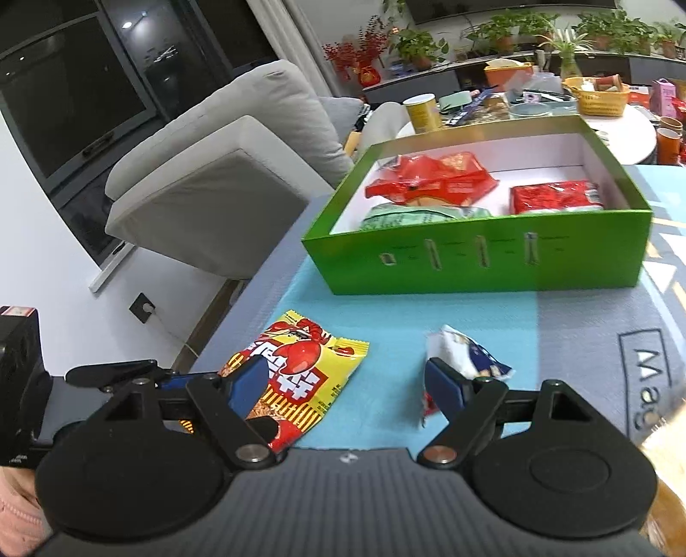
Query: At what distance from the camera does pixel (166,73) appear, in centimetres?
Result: 114.7 centimetres
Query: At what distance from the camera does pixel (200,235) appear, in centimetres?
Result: 66.6 centimetres
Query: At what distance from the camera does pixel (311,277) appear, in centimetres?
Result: 34.7 centimetres
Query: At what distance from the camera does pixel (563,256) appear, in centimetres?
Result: 18.1 centimetres
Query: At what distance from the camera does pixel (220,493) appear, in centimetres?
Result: 4.3 centimetres
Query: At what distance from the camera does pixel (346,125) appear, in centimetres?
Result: 68.8 centimetres
